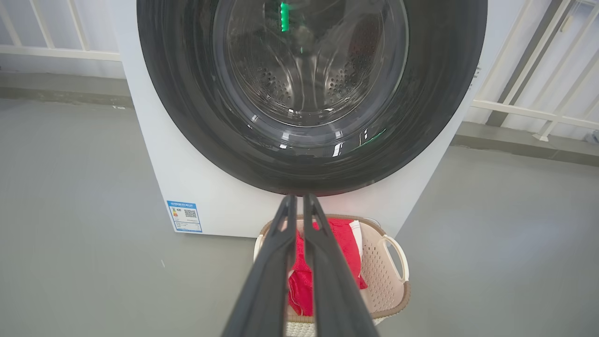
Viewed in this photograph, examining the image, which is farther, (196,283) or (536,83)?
(536,83)

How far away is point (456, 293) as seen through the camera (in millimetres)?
634

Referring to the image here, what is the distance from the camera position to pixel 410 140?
0.41 m

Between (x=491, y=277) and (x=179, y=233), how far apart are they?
3.135ft

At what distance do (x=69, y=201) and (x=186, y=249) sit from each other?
1.195ft

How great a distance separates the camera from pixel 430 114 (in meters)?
0.39

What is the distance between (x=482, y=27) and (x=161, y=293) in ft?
2.43

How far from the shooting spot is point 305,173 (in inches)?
18.06

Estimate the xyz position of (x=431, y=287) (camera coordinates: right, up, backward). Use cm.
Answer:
(37.2, -30.6, -63.1)

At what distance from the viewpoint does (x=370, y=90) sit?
0.40 metres

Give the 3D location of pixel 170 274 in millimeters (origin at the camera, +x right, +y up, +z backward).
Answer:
(-301, -222, -517)

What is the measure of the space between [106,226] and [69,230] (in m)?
0.08

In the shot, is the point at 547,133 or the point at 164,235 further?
the point at 547,133

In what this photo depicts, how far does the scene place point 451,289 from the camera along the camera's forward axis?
64.0 cm

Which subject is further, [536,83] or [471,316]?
[536,83]

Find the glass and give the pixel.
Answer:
(304,70)

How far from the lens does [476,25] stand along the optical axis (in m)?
0.30

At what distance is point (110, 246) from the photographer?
532 mm
